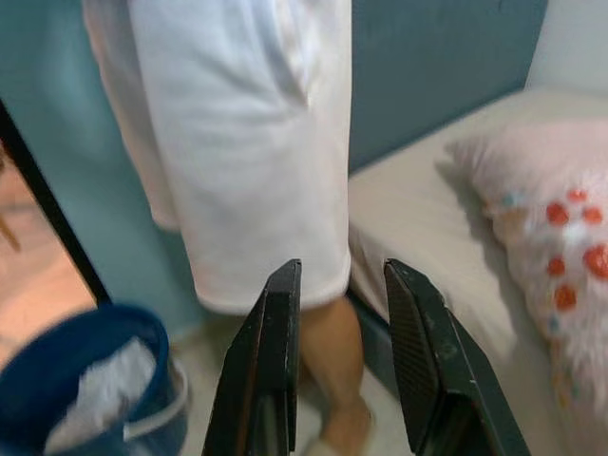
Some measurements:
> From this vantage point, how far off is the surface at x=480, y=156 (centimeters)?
Approximately 67.8 centimeters.
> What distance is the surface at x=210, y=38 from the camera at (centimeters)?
Approximately 29.5 centimeters.
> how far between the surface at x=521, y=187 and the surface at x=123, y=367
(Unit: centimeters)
Approximately 81.4 centimeters.
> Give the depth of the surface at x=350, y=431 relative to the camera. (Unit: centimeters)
Approximately 74.0 centimeters.
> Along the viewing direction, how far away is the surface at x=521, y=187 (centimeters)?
Approximately 54.8 centimeters.
